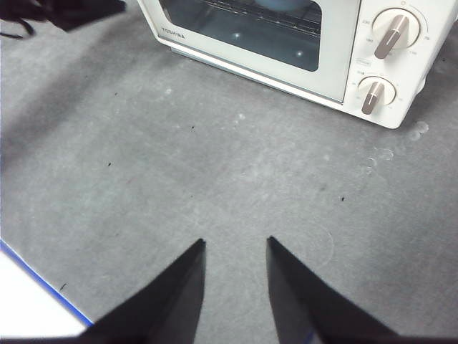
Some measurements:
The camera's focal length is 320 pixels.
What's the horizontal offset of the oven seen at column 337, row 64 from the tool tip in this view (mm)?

104mm right.

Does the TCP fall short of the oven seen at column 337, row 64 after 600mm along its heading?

No.

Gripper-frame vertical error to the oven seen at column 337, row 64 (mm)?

54mm up.

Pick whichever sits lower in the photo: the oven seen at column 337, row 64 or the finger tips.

The finger tips.

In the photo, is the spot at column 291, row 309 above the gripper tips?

No.

